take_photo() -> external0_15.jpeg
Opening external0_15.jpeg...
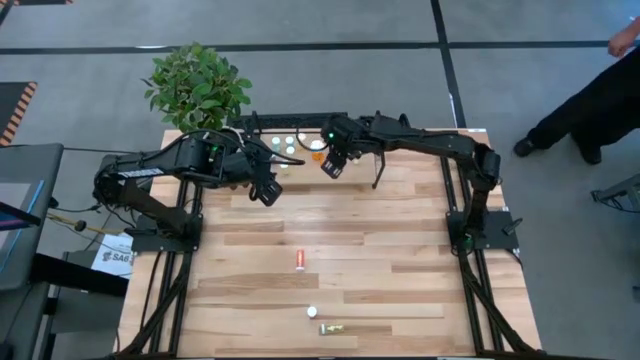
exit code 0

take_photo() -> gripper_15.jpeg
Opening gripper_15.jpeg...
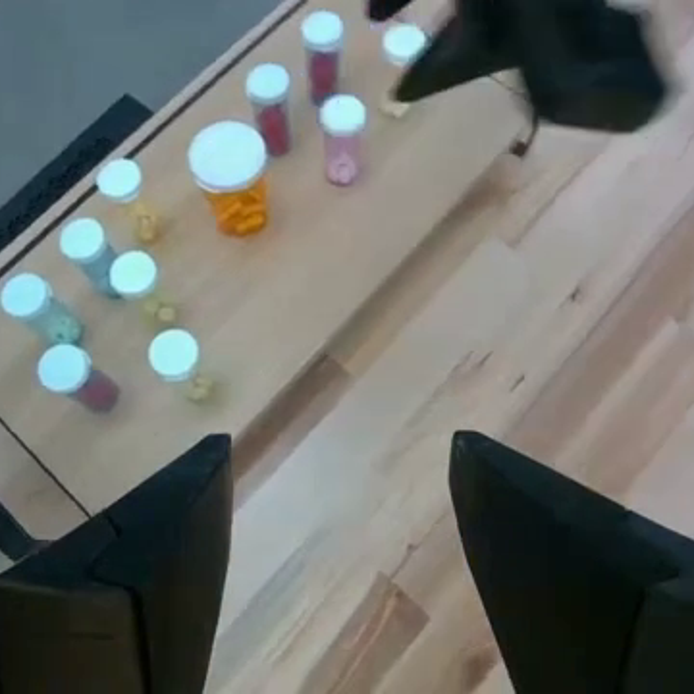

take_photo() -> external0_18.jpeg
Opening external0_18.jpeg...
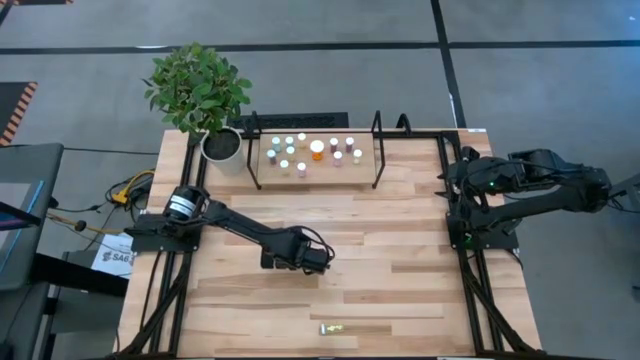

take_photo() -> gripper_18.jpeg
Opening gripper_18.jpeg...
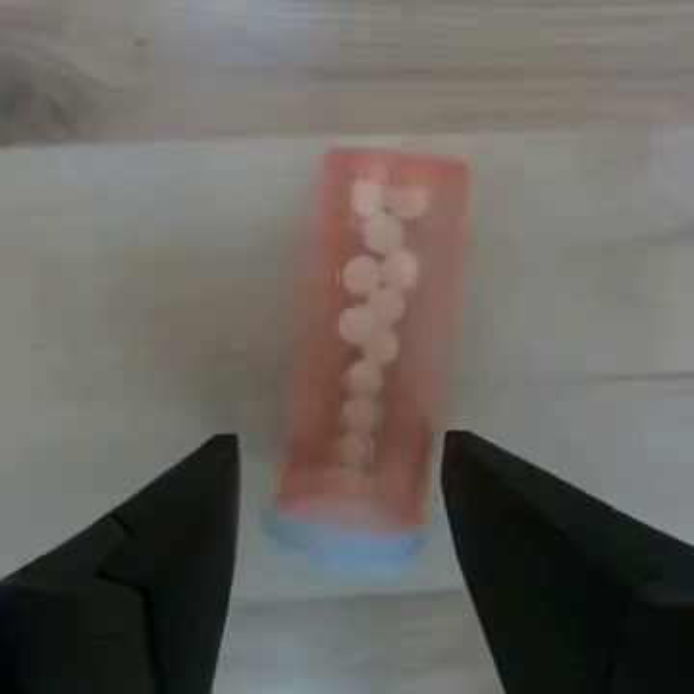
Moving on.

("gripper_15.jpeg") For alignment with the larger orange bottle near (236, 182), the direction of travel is left.
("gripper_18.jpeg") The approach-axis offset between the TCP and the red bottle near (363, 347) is 0.007 m.
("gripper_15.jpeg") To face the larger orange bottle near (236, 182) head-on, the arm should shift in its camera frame up.
